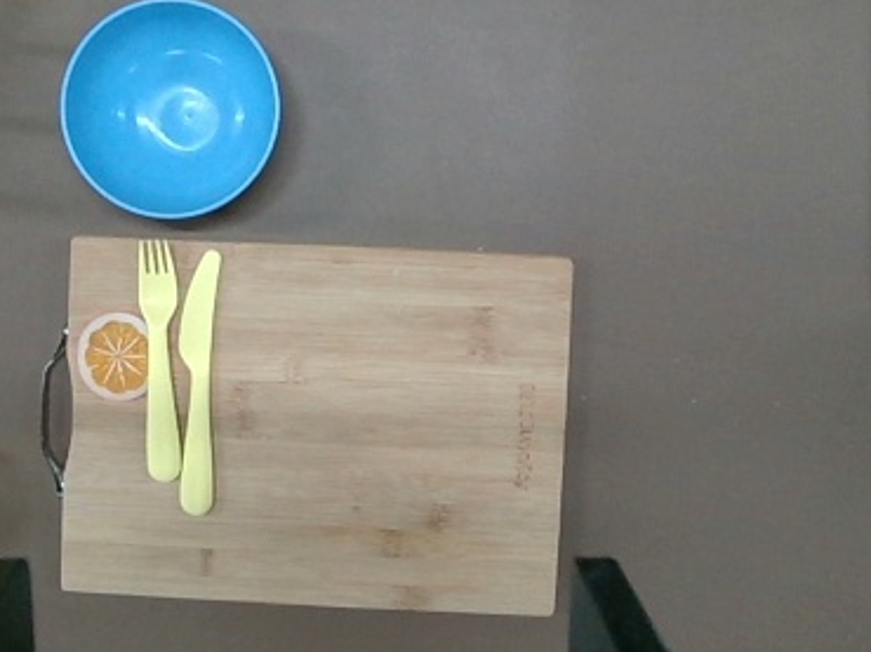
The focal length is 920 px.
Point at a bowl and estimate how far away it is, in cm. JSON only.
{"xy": [168, 92], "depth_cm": 58.7}
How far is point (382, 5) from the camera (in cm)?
59.9
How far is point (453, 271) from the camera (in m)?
0.590
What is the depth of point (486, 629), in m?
0.607
